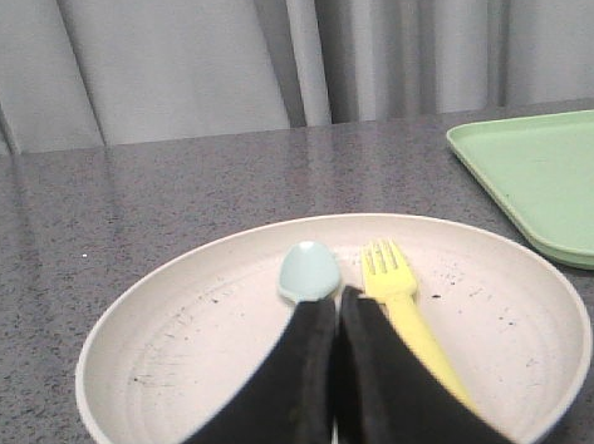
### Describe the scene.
A round off-white plate holding a yellow fork and a pale blue utensil sits on a dark speckled surface. A green tray or plate is partly visible on the right, and a light grey panelled backdrop stands behind. Dark gripper fingers reach in from the bottom edge.

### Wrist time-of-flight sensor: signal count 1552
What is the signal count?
1552

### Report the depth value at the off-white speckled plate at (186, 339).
11.5 inches

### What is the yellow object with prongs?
A fork

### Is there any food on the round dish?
No, there's no food on it

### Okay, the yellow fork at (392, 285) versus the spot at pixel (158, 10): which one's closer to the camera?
the yellow fork at (392, 285)

